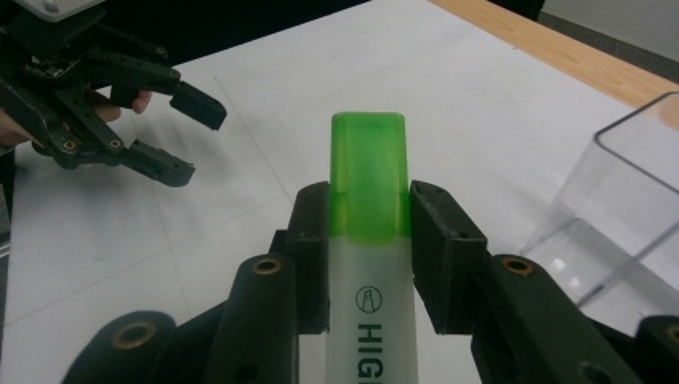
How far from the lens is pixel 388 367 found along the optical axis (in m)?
0.07

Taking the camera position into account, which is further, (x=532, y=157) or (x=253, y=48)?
(x=253, y=48)

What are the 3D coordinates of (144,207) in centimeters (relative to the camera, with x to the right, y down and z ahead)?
(-15.4, 1.2, 27.5)

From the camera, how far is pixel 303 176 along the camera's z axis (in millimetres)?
284

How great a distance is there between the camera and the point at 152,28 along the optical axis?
60.5 cm

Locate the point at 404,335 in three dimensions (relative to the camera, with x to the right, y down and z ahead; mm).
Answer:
(14, 31, 75)

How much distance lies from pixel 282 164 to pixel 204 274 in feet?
0.36

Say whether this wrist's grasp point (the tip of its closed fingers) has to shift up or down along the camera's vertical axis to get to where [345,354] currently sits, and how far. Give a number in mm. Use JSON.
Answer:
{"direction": "down", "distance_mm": 28}

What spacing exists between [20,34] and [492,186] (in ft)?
1.01

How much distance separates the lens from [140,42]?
0.25m

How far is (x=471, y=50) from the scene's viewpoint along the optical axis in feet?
1.25

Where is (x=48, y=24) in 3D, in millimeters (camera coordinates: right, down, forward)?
(-164, -95, 196)

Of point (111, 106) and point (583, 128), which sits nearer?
point (111, 106)

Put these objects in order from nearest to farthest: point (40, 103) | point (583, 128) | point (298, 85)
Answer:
1. point (40, 103)
2. point (583, 128)
3. point (298, 85)

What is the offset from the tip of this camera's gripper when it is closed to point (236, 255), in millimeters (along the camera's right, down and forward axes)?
(-80, 38, 129)

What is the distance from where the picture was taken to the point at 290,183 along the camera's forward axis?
0.918 feet

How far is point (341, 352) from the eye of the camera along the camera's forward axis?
75 mm

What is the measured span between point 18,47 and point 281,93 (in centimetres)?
20.4

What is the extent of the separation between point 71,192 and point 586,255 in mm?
375

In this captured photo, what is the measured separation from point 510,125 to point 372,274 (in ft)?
0.91

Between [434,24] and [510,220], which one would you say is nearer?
[510,220]

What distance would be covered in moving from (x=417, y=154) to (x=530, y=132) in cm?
10.2

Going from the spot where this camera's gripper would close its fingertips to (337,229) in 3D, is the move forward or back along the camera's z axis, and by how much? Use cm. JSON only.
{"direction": "back", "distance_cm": 2.9}

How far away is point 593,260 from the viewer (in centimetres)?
18.8

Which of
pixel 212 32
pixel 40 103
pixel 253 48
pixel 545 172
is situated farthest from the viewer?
pixel 212 32

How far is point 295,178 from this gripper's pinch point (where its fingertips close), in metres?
0.18

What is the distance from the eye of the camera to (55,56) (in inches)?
8.25
